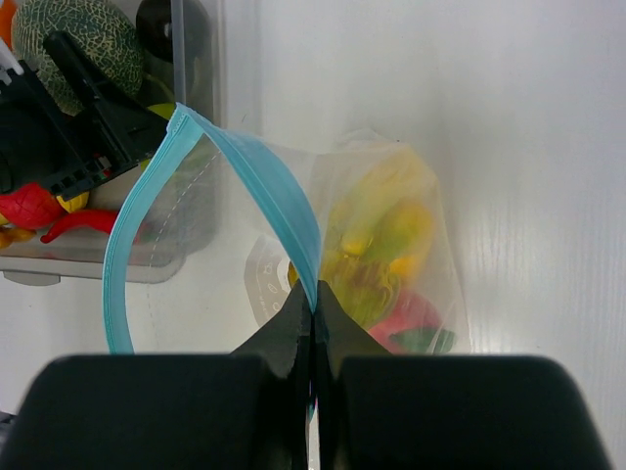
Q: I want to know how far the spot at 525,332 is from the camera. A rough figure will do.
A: approx. 322mm
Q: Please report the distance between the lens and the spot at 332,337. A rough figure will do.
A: approx. 88mm
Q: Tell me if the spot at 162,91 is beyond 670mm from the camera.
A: no
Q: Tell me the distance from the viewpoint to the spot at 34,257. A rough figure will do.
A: approx. 440mm
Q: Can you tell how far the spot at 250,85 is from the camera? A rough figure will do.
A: approx. 395mm
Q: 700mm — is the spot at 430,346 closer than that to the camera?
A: yes
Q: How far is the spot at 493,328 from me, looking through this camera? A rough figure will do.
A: approx. 331mm
